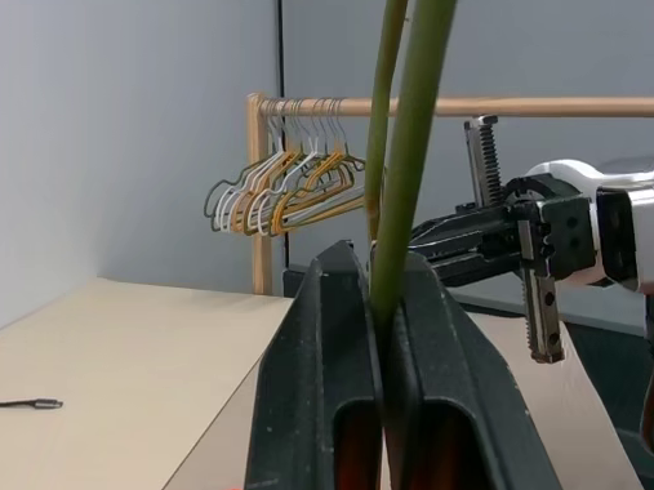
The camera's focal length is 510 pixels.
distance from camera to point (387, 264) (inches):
2.7
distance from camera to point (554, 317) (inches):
9.6
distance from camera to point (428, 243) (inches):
9.4
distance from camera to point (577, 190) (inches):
10.3
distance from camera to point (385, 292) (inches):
2.8
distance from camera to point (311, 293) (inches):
2.9
